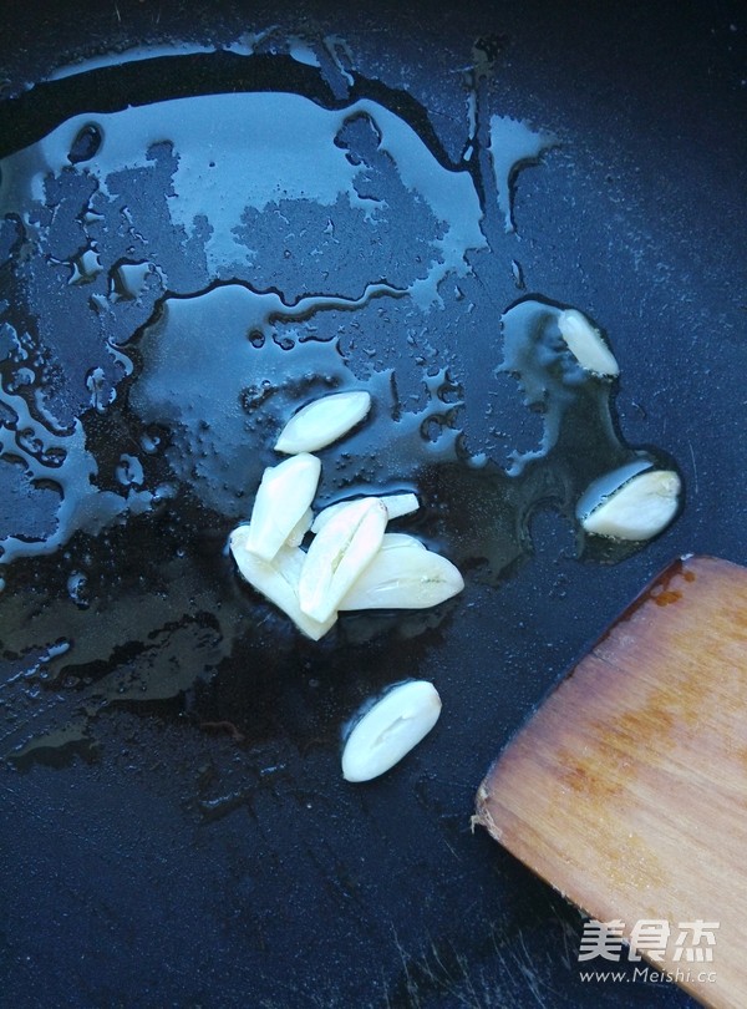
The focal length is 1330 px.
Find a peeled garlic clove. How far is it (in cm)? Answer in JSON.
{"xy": [340, 556], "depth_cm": 25.3}
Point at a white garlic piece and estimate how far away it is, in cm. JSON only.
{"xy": [404, 578], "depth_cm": 25.9}
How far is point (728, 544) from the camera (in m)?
0.275
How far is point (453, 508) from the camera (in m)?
0.266
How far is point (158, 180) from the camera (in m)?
0.275
